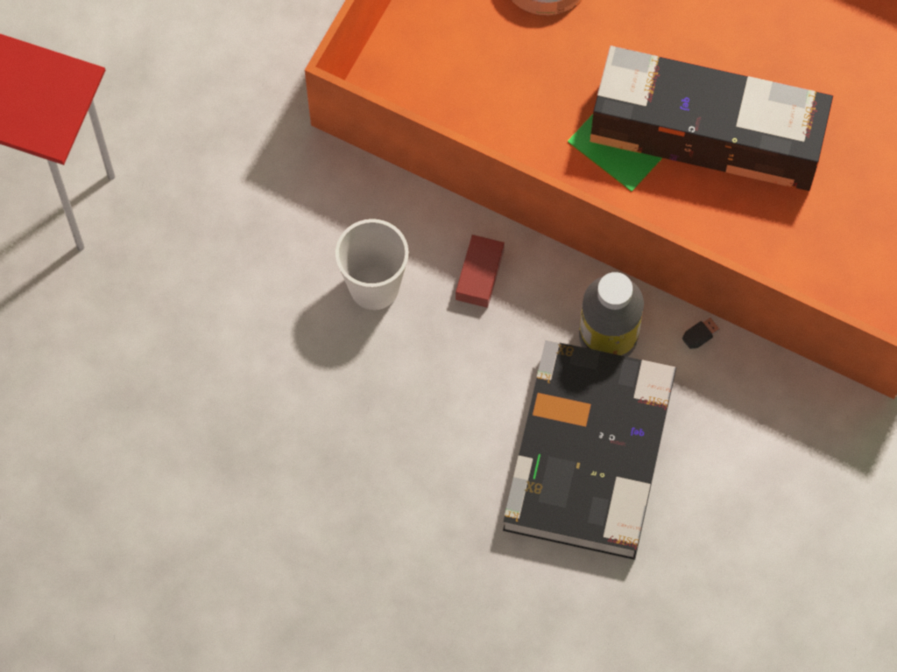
In this picture, how far from the camera is the plug seen at (x=700, y=333)? Round it.
Answer:
Estimated at 2.5 metres.
Is the cup seen at (x=372, y=262) out past 1.2 metres from the camera? Write 1 for yes and 0 for no.
Answer:
1
Estimate the true distance between the box seen at (x=710, y=118) and the bottle seen at (x=611, y=315). Round it.
Answer:
My estimate is 0.2 metres.
